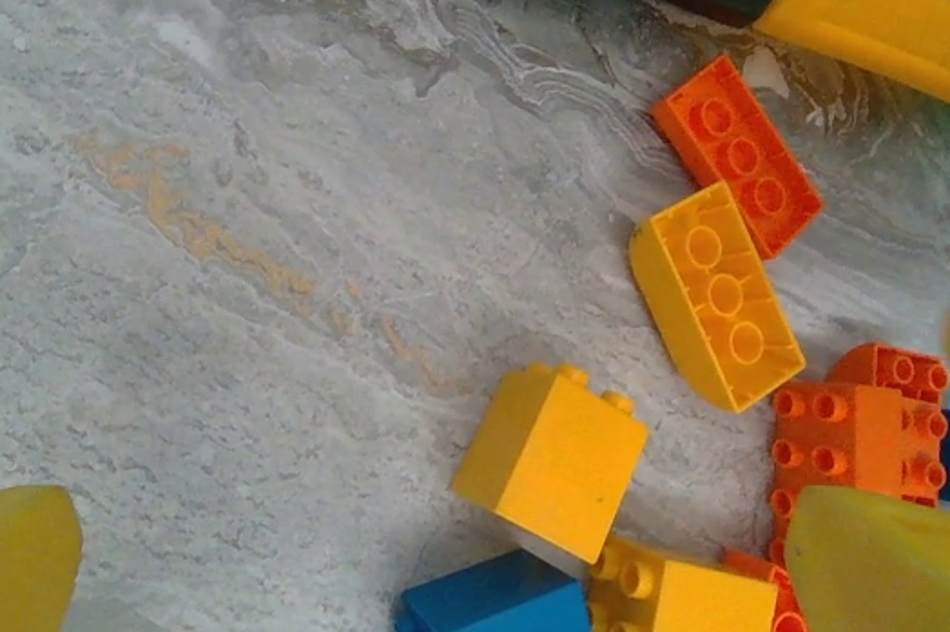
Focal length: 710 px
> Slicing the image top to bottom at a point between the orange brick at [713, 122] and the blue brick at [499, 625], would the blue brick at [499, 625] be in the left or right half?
left
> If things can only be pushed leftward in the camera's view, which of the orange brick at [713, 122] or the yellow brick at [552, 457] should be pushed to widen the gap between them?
the yellow brick
